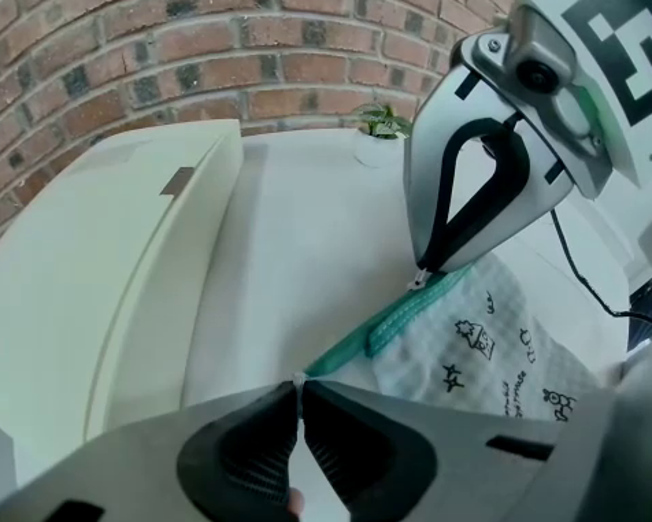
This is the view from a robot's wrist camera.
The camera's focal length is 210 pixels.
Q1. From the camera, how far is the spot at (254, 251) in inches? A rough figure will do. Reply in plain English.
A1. Measured from the camera, the spot at (254, 251) is 6in away.

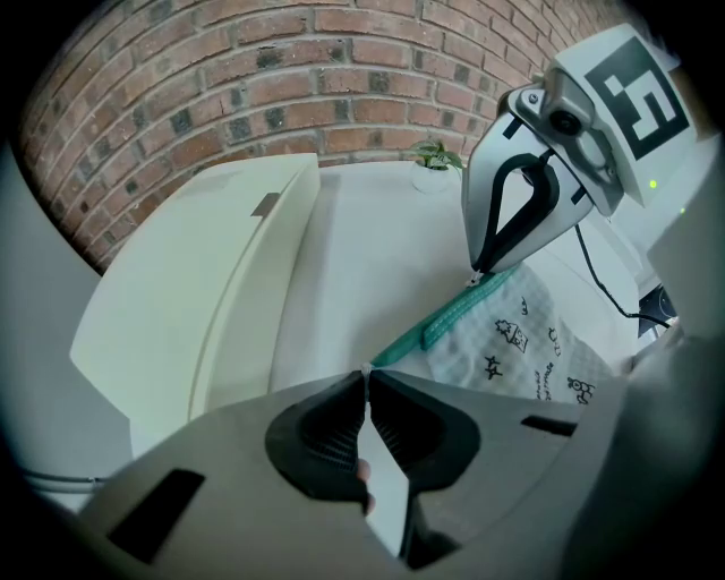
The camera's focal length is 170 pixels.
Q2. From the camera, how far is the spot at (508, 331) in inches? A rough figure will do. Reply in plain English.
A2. Measured from the camera, the spot at (508, 331) is 4in away.

